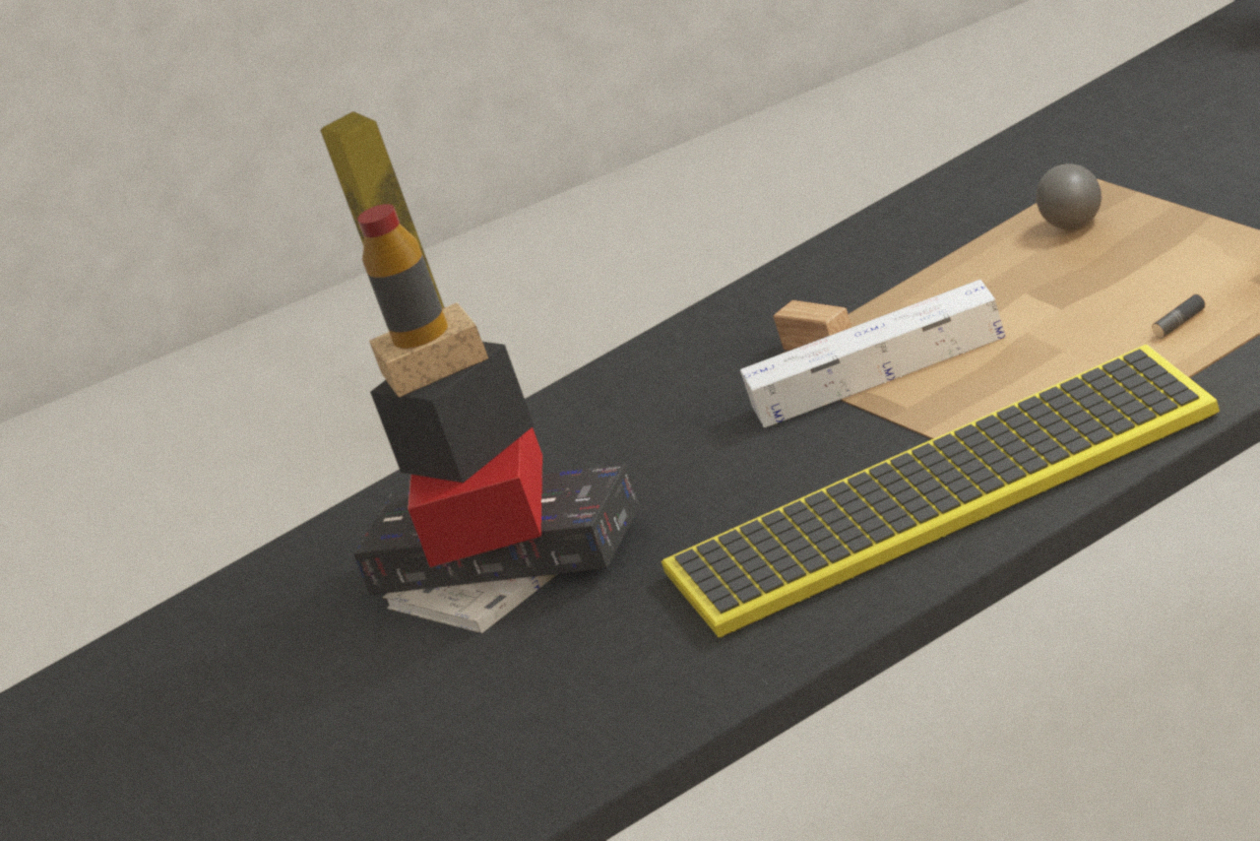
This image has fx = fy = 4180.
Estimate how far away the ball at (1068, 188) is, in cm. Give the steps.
Physical size: about 5.6 cm
Endpoints: (1068, 163), (1068, 228)
Apparent size = 228 - 163 = 65 px
Depth = focal length * physical size / apparent size = 4180 * 5.6 / 65 = 360.1 cm
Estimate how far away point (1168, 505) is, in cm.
503.4
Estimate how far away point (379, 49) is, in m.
6.26
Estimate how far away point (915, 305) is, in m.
3.50
